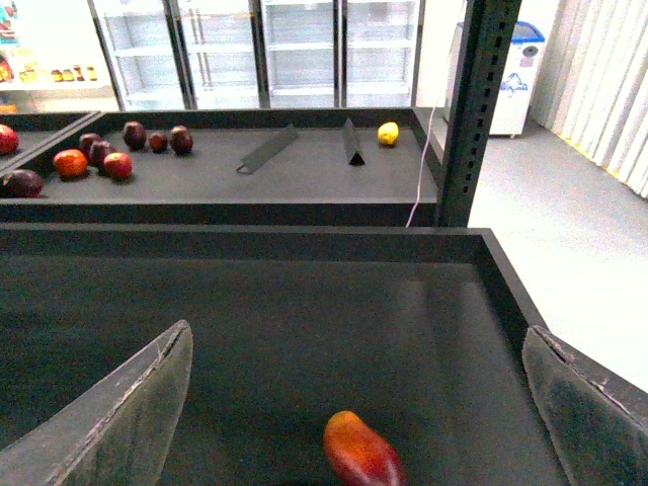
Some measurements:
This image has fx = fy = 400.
Measured from the camera, the spot at <120, 132> sits behind the red-orange mango at pixel <359, 456> by 42.2 in.
Between the spot at <140, 361> and the spot at <494, 72>, the one that lies farther from the camera is the spot at <494, 72>.
Comparing how far the spot at <208, 264> and the spot at <150, 128> are from the camera, the nearer is the spot at <208, 264>.
Looking through the camera, the spot at <454, 169> is about 29.9 in away.
